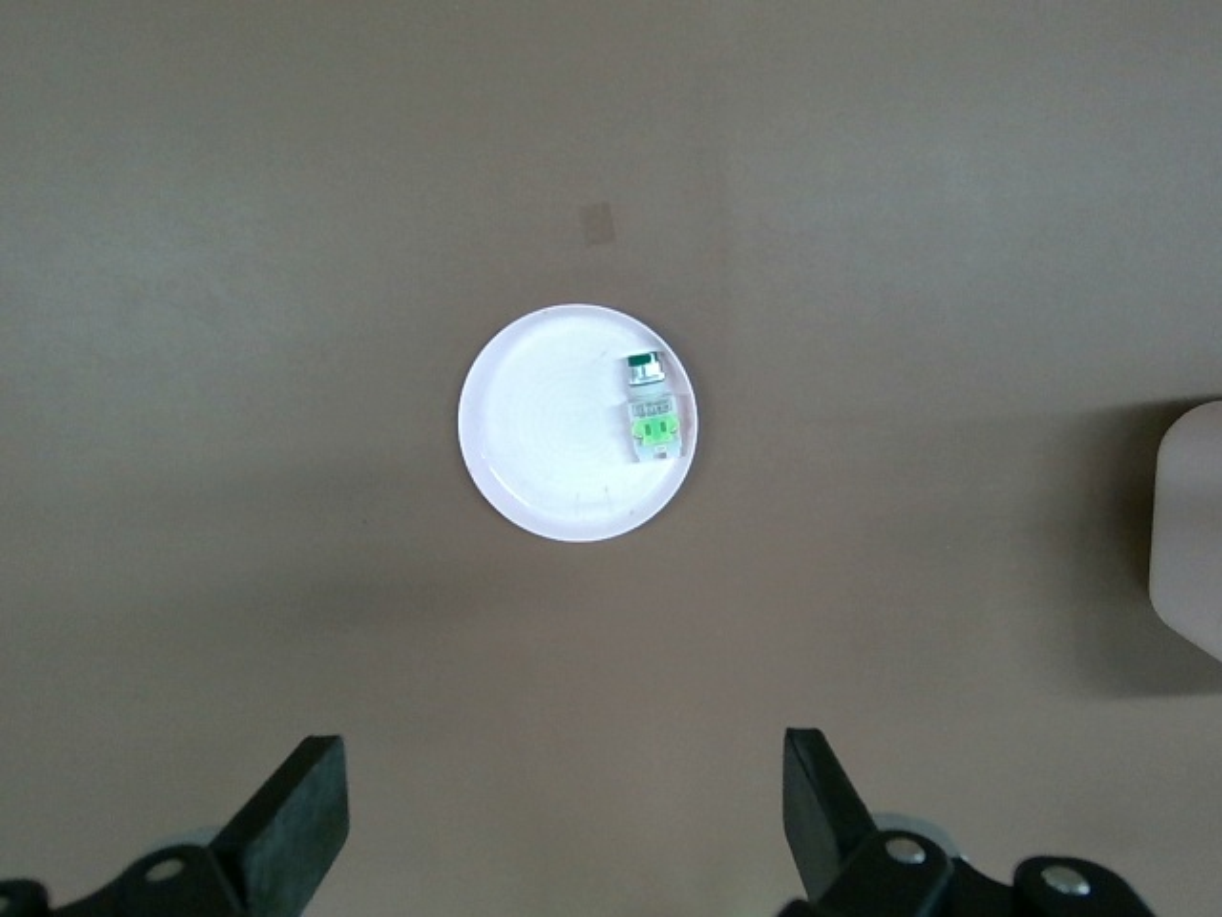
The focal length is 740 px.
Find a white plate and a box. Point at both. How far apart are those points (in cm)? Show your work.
White plate: at (545, 430), depth: about 58.8 cm
Box: at (1188, 526), depth: about 54.9 cm
Gap in the image plane: about 49.1 cm
Depth gap = 58.8 - 54.9 = 3.9 cm
Distance = sqrt(gap in the image plane^2 + depth gap^2) = sqrt(49.1^2 + 3.9^2) = 49.3 cm
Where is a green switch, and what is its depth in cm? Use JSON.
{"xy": [648, 411], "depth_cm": 56.0}
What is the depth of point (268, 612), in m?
0.617
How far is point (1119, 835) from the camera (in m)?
0.658
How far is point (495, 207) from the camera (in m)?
0.561
